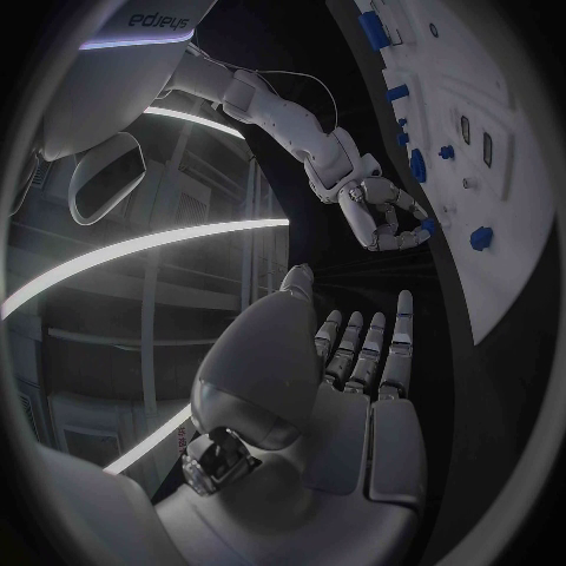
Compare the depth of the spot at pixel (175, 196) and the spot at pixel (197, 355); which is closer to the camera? the spot at pixel (175, 196)
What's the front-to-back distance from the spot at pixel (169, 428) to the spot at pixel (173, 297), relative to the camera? roughly 2.1 ft
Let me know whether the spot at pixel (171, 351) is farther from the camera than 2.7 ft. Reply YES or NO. YES
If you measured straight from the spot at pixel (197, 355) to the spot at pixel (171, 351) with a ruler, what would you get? roughly 1.4 ft
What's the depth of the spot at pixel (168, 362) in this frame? roughly 6.5 ft
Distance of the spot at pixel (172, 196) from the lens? roughly 6.3 ft
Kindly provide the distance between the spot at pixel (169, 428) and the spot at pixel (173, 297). roughly 3.8 ft
